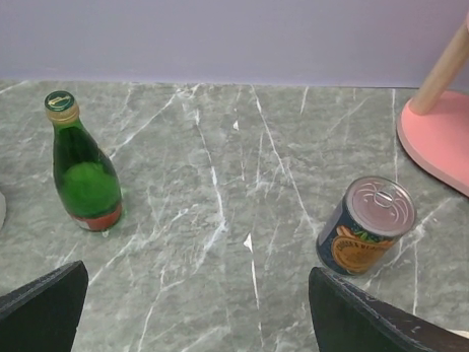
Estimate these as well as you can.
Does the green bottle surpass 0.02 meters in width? Yes
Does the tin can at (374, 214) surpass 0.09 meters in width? No
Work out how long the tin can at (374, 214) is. Roughly 0.121 meters
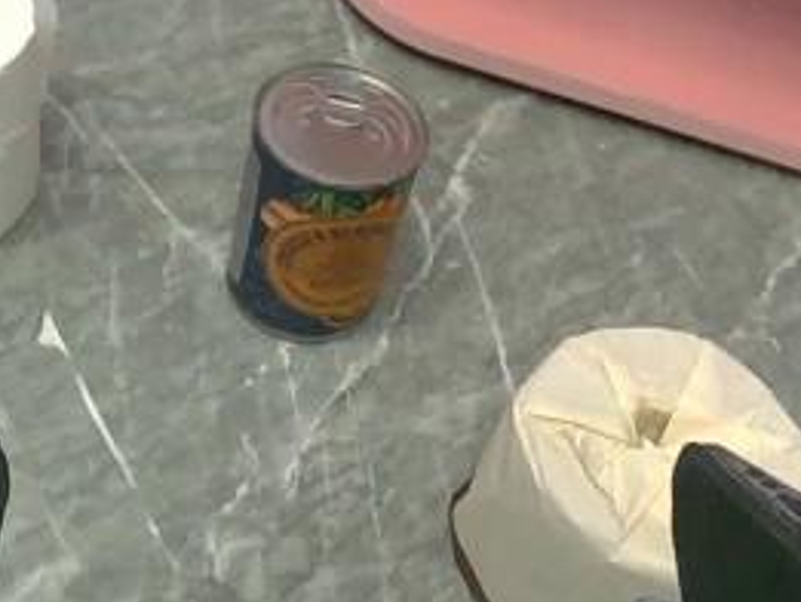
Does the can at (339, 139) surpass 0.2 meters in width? No
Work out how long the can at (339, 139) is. Roughly 0.123 meters
